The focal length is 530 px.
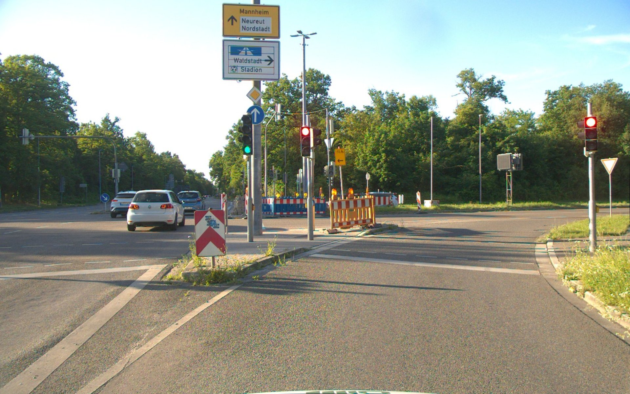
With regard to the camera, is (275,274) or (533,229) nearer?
(275,274)

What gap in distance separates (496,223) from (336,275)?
51.8 ft

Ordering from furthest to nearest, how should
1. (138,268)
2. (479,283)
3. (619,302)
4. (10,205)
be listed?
1. (10,205)
2. (138,268)
3. (479,283)
4. (619,302)

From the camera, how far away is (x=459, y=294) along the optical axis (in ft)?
26.0

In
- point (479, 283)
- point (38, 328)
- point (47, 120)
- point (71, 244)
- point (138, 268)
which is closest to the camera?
point (38, 328)

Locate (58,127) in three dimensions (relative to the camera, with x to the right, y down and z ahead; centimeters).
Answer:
(-3522, -855, 7136)

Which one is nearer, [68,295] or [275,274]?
[68,295]

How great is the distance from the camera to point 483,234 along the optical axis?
18110mm

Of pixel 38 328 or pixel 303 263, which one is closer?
pixel 38 328

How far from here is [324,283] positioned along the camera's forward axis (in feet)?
28.1

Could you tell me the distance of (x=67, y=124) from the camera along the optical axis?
74062 mm

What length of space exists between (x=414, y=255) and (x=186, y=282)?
5.64 m

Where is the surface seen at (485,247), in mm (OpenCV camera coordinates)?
(4524, 1394, 14533)

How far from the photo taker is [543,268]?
10.7m

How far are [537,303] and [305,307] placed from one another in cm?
329

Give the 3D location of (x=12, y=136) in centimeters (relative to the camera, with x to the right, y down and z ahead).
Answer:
(-4345, -778, 7494)

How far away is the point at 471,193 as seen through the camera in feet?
210

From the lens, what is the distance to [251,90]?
17133mm

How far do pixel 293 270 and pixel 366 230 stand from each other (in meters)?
8.34

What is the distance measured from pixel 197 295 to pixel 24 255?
697 cm

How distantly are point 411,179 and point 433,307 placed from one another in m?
58.7

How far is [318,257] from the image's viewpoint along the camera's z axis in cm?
1151

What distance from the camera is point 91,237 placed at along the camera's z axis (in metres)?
16.9
